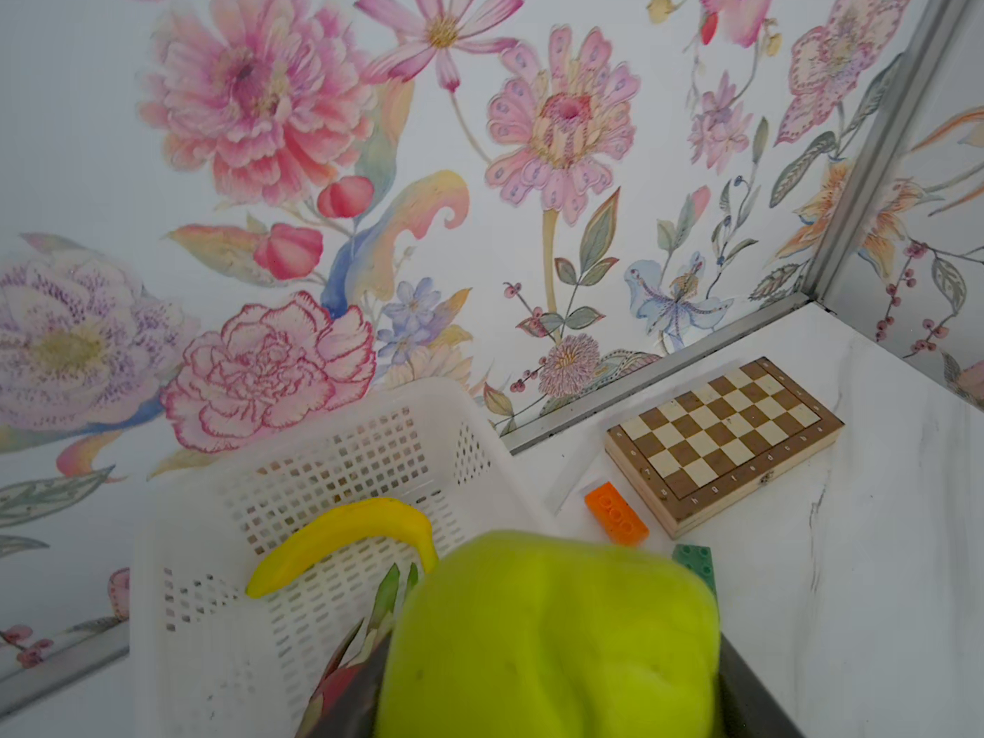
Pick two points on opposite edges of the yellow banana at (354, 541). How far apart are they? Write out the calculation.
Actual size ≈ 13.9 cm
Edge pixels: (267, 556), (432, 528)
Size in the image = √((432 − 267)² + (556 − 528)²) = 167 px
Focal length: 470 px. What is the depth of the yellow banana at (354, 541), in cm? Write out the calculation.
Distance from the camera = focal length × actual size / size in the image = 470 × 13.9 / 167 = 39.1 cm
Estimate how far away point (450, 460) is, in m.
0.47
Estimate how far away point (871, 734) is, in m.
0.36
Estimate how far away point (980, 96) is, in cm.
54.2
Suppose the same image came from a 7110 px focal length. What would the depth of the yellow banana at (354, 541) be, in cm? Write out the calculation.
Distance from the camera = focal length × actual size / size in the image = 7110 × 13.9 / 167 = 591.8 cm
